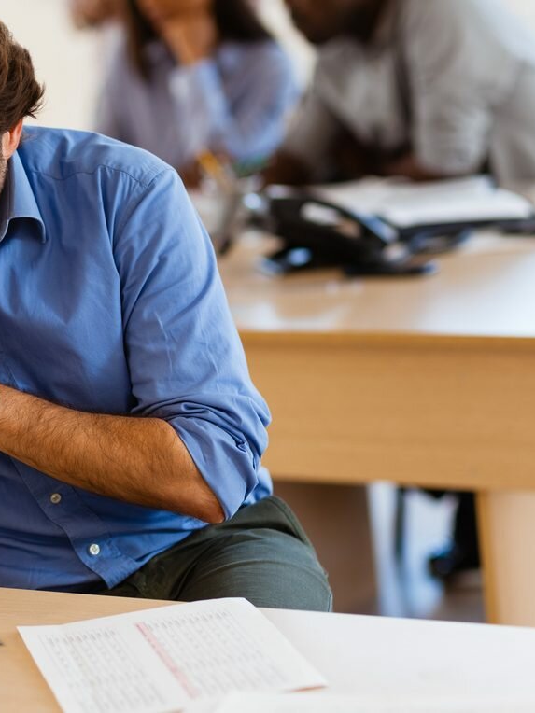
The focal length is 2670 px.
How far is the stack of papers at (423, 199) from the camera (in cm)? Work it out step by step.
Edge pixels: (332, 202), (528, 199)
Actual span parallel to the image plane: about 29.1 cm
Span in pixels = sqrt((528 - 332)^2 + (202 - 199)^2) = 196 px
Depth = focal length * actual span / span in pixels = 2670 * 29.1 / 196 = 396.4 cm
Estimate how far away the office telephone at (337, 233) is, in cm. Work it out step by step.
Edge pixels: (267, 258), (434, 266)
Actual span parallel to the image plane: about 23.3 cm
Span in pixels = sqrt((434 - 267)^2 + (266 - 258)^2) = 167 px
Depth = focal length * actual span / span in pixels = 2670 * 23.3 / 167 = 372.5 cm
